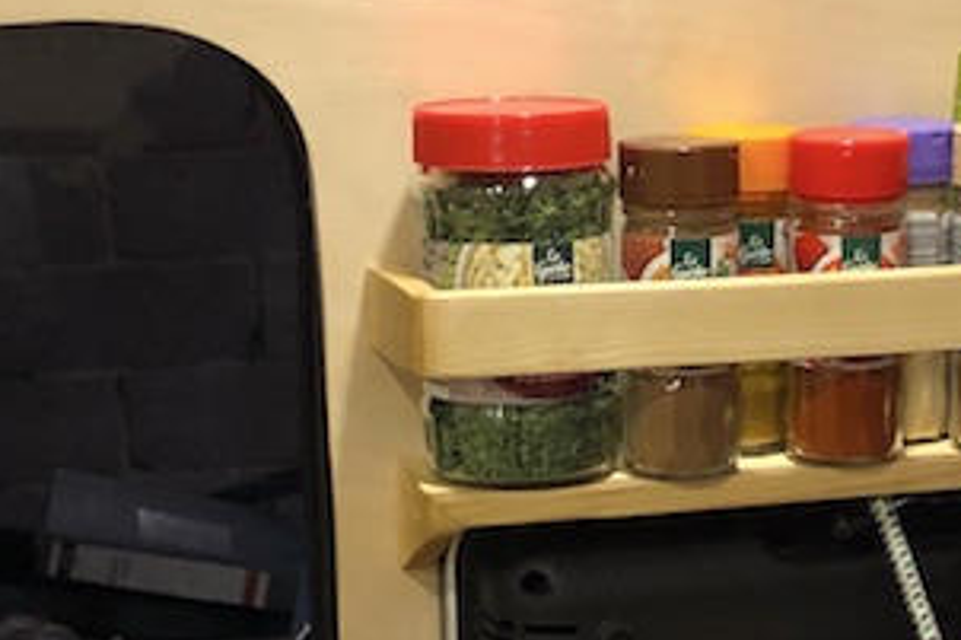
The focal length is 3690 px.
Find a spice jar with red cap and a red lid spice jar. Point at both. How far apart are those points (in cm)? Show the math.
Spice jar with red cap: pixel (517, 240), depth ≈ 114.5 cm
Red lid spice jar: pixel (844, 240), depth ≈ 117.7 cm
Offset in the image plane ≈ 10.2 cm
Depth offset = 117.7 - 114.5 = 3.2 cm
Distance = √(offset in the image plane² + depth offset²) = √(10.2² + 3.2²) = 10.7 cm
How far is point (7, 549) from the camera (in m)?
1.210
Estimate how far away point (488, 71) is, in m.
1.208
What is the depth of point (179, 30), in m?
1.179
